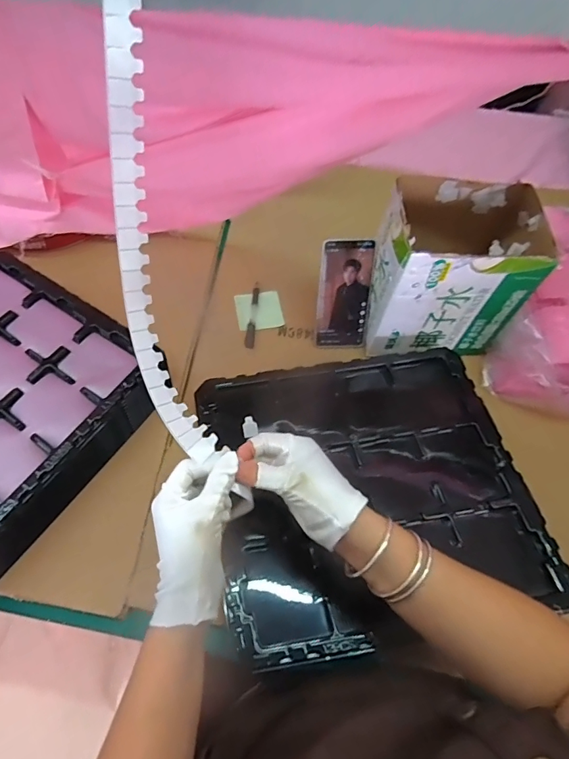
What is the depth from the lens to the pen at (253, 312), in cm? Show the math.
Opposite edges: (257, 283), (248, 349)
Physical size across the line of sight ≈ 11.1 cm
Size in the image = √((257 - 248)² + (349 - 283)²) = 67 px
Focal length ≈ 450 px
Distance = focal length · physical size / size in the image = 450 · 11.1 / 67 = 74.6 cm
